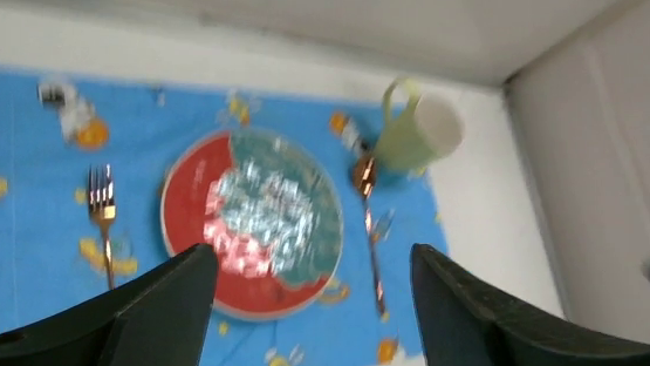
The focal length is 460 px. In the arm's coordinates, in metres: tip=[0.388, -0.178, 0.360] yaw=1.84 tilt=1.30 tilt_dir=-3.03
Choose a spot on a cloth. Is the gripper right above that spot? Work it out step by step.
Cloth: pixel (45, 130)
Going straight down, the gripper lands at: (139, 337)
Gap right in the image ≈ -0.115 m
Gap up in the image ≈ 0.190 m
Image right, in the arm's axes = (cos(yaw), sin(yaw)) = (cos(1.84), sin(1.84)) = (-0.266, 0.964)
Image up, in the arm's axes = (-sin(yaw), cos(yaw)) = (-0.964, -0.266)
Move = gap right * image right + gap up * image up = -0.115 * (-0.266, 0.964) + 0.190 * (-0.964, -0.266) = (-0.153, -0.161) m
New position = tip + move = (0.388, -0.178) + (-0.153, -0.161) = (0.235, -0.339) m
Distance to move = sqrt((-0.153)^2 + (-0.161)^2) = 0.222 m
Lined up (within 0.02 m)? 0.222 >= 0.02, so no
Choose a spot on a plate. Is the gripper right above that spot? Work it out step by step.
Plate: pixel (247, 195)
Going straight down, the gripper lands at: (139, 337)
Gap right in the image ≈ 0.095 m
Gap up in the image ≈ 0.161 m
Image right, in the arm's axes = (cos(yaw), sin(yaw)) = (cos(1.84), sin(1.84)) = (-0.266, 0.964)
Image up, in the arm's axes = (-sin(yaw), cos(yaw)) = (-0.964, -0.266)
Move = gap right * image right + gap up * image up = 0.095 * (-0.266, 0.964) + 0.161 * (-0.964, -0.266) = (-0.180, 0.049) m
New position = tip + move = (0.388, -0.178) + (-0.180, 0.049) = (0.208, -0.129) m
Distance to move = sqrt((-0.180)^2 + 0.049^2) = 0.187 m
Lined up (within 0.02 m)? 0.187 >= 0.02, so no
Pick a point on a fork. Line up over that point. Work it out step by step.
Fork: pixel (102, 207)
Going straight down, the gripper lands at: (139, 337)
Gap right in the image ≈ -0.052 m
Gap up in the image ≈ 0.121 m
Image right, in the arm's axes = (cos(yaw), sin(yaw)) = (cos(1.84), sin(1.84)) = (-0.266, 0.964)
Image up, in the arm's axes = (-sin(yaw), cos(yaw)) = (-0.964, -0.266)
Move = gap right * image right + gap up * image up = -0.052 * (-0.266, 0.964) + 0.121 * (-0.964, -0.266) = (-0.103, -0.082) m
New position = tip + move = (0.388, -0.178) + (-0.103, -0.082) = (0.285, -0.260) m
Distance to move = sqrt((-0.103)^2 + (-0.082)^2) = 0.132 m
Lined up to begin with (within 0.02 m)? 0.132 >= 0.02, so no
